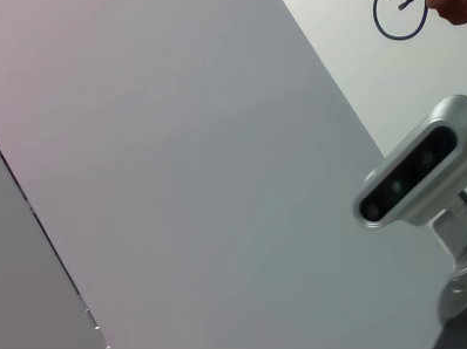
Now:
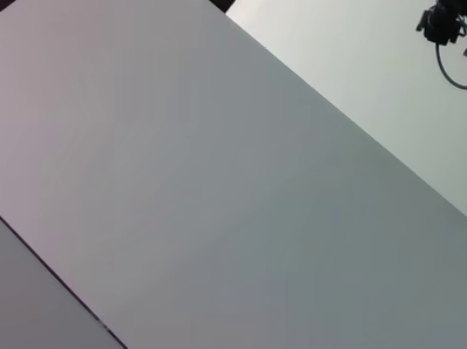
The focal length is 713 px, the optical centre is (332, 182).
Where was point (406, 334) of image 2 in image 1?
[315, 282]
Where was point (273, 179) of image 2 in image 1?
[232, 99]
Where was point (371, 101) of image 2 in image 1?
[344, 63]
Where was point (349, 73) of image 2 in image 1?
[331, 29]
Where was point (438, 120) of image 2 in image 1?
[402, 101]
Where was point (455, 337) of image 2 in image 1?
[360, 299]
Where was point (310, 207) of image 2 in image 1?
[260, 137]
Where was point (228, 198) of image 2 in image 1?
[182, 103]
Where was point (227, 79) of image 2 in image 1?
out of view
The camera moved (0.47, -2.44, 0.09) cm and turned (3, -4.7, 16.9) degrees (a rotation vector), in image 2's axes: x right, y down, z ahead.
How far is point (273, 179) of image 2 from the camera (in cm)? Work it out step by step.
In image 1: (232, 99)
Lens distortion: small
Corrected for the turn = (232, 99) rotated by (-3, 4.7, -16.9) degrees = (276, 160)
Shift in y = 160 - 179 = -19 px
Pixels from centre = 160 - 182 = -22 px
Depth = (focal length * move down - pixels from centre * move ahead) / shift = (713 * (-2.44) - (-22) * 0.09) / (-19) = (-1739.72 - (-1.98)) / (-19) = -1737.74 / (-19) = 91.5 cm
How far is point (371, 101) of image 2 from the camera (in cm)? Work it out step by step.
In image 1: (344, 63)
Lens distortion: small
Corrected for the turn = (344, 63) rotated by (-3, 4.7, -16.9) degrees = (372, 93)
Shift in y = 93 - 101 = -8 px, too small to triangulate
Estimated depth: about 244.9 cm
